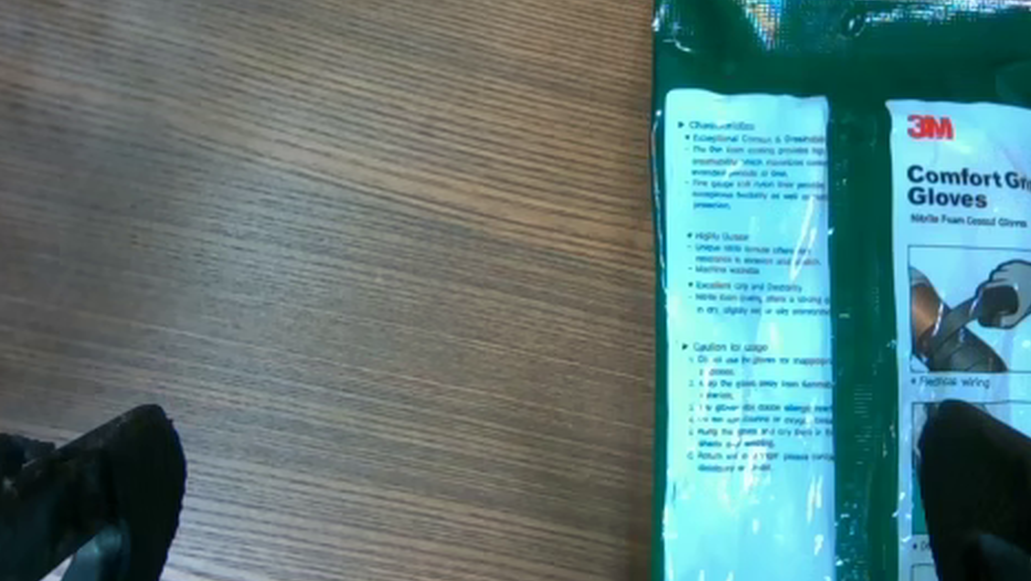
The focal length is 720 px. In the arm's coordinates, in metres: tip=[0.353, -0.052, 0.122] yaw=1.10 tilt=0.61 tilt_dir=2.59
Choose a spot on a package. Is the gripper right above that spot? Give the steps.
Package: pixel (855, 268)
Spot straight below the gripper: (532, 360)
Gap right in the image ≈ 0.100 m
Gap up in the image ≈ 0.029 m
Image right, in the arm's axes = (cos(yaw), sin(yaw)) = (cos(1.10), sin(1.10)) = (0.454, 0.891)
Image up, in the arm's axes = (-sin(yaw), cos(yaw)) = (-0.891, 0.454)
Move = gap right · image right + gap up · image up = 0.100 · (0.454, 0.891) + 0.029 · (-0.891, 0.454) = (0.020, 0.102) m
Goal = tip + move = (0.353, -0.052) + (0.020, 0.102) = (0.373, 0.050) m
Distance to move = √(0.020² + 0.102²) = 0.104 m
Lined up (within 0.02 m)? 0.104 ≥ 0.02, so no
